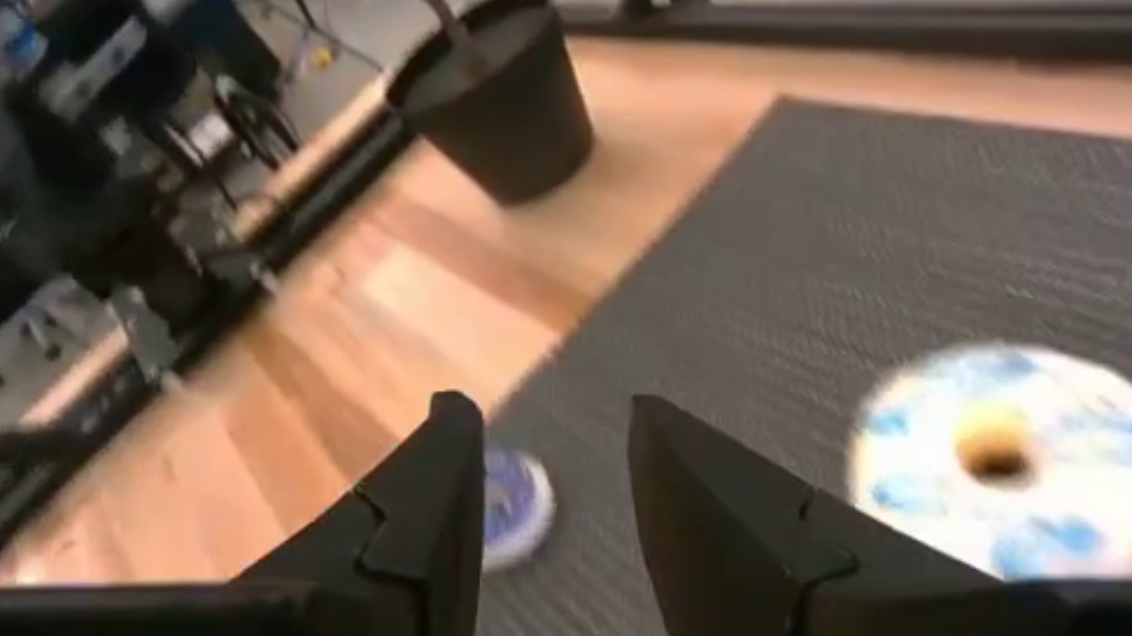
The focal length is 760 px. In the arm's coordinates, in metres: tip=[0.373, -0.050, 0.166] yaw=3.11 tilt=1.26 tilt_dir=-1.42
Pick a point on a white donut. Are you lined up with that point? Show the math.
White donut: pixel (1009, 450)
Where the gripper would land if it went straight down: below the image
Gap right in the image: about 0.078 m
Gap up in the image: about 0.065 m
Image right, in the arm's axes = (cos(yaw), sin(yaw)) = (cos(3.11), sin(3.11)) = (-1.000, 0.032)
Image up, in the arm's axes = (-sin(yaw), cos(yaw)) = (-0.032, -1.000)
Move = gap right * image right + gap up * image up = 0.078 * (-1.000, 0.032) + 0.065 * (-0.032, -1.000) = (-0.080, -0.063) m
New position = tip + move = (0.373, -0.050) + (-0.080, -0.063) = (0.293, -0.113) m
Distance to move = sqrt((-0.080)^2 + (-0.063)^2) = 0.102 m
Lined up (within 0.02 m)? 0.102 >= 0.02, so no
